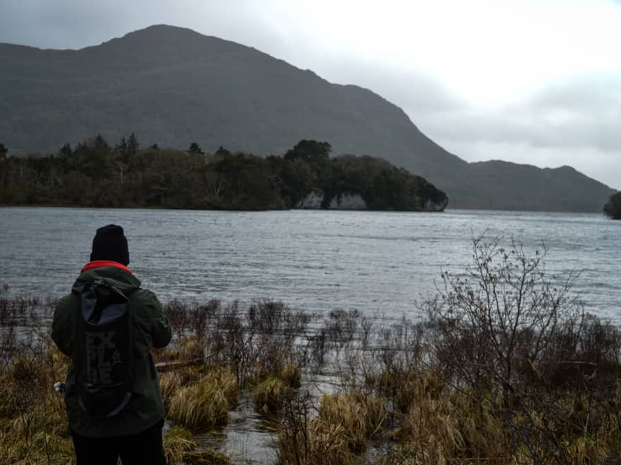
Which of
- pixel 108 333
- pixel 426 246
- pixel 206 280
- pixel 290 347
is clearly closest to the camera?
pixel 108 333

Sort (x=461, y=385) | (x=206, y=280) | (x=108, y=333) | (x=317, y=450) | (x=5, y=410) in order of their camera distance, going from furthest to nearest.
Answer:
(x=206, y=280) > (x=461, y=385) > (x=5, y=410) > (x=317, y=450) > (x=108, y=333)

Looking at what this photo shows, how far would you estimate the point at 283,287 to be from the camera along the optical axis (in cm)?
2523

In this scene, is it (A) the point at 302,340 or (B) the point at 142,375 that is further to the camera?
(A) the point at 302,340

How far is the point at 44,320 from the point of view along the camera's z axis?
15.0 meters

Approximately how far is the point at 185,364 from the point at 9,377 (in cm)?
266

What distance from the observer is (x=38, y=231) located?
52371 millimetres

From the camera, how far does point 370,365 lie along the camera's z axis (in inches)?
418

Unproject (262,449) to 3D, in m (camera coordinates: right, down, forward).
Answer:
(-0.57, 2.54, 6.93)

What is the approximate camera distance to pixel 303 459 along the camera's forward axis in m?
5.87

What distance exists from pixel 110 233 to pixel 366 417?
4807mm

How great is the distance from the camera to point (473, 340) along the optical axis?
8.60 metres

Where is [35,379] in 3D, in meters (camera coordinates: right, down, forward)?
(-3.79, 2.03, 8.15)

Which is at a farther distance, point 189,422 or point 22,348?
point 22,348

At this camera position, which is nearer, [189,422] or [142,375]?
[142,375]

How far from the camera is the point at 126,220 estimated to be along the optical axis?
7637 centimetres

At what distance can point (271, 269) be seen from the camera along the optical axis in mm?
31739

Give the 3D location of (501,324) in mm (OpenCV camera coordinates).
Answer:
(2336, 1122, 7259)

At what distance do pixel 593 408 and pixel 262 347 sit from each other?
5.65 metres

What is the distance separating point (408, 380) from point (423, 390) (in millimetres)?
628

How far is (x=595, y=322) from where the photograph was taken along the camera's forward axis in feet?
51.1

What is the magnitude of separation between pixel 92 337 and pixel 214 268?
92.8 feet

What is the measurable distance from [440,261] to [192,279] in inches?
745
